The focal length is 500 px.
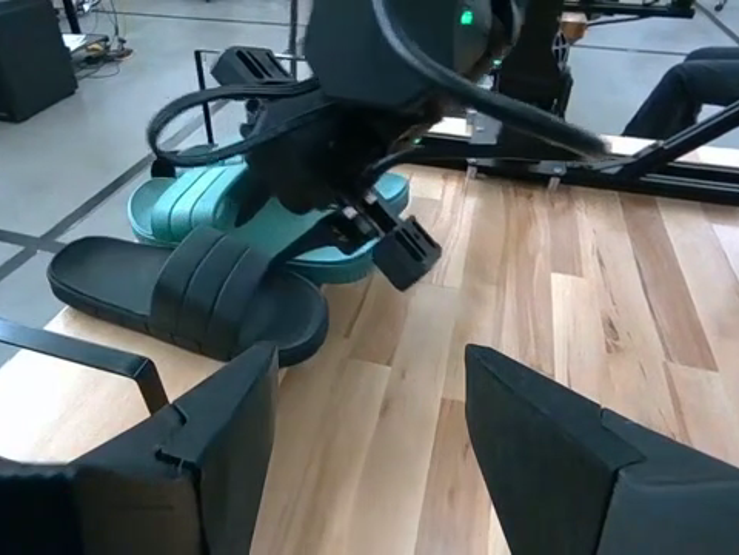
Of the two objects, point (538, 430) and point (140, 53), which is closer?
point (538, 430)

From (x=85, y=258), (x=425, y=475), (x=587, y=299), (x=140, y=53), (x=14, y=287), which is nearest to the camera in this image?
(x=425, y=475)

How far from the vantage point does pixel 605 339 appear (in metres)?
0.48

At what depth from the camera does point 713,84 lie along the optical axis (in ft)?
7.30

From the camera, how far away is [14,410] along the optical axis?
1.194 feet

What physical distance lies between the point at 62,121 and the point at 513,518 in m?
3.95

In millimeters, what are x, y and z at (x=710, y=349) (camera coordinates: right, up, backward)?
(313, -66, -480)

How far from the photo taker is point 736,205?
69.0 centimetres

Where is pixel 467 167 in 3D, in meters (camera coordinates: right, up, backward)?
(0.141, 0.161, -0.744)

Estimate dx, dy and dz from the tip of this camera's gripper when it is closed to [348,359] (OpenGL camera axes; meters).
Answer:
(-0.021, -0.054, -0.338)

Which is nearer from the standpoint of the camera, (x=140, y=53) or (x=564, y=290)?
(x=564, y=290)

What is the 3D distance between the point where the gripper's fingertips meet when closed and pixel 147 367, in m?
0.13

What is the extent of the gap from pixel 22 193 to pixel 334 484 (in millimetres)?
2860

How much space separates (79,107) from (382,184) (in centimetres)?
376.4

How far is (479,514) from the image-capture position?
348mm

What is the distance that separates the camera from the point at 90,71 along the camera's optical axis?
13.269 ft

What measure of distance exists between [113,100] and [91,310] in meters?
3.79

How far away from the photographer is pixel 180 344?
379mm

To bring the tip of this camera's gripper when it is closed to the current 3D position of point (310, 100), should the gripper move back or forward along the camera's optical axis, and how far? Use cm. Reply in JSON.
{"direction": "forward", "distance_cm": 18.6}

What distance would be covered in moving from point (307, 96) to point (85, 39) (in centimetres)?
494.0

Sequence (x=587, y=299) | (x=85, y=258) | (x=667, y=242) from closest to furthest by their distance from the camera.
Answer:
(x=85, y=258), (x=587, y=299), (x=667, y=242)

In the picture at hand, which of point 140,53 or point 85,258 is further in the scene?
point 140,53

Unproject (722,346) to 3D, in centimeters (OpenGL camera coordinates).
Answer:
(32.6, -6.4, -48.3)

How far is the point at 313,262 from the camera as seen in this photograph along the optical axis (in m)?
0.43

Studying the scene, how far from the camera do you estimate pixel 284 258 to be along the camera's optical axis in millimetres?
412

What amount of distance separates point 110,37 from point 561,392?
5.54m

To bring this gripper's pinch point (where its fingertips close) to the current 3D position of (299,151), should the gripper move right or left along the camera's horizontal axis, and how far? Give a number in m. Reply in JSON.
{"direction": "left", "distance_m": 0.046}
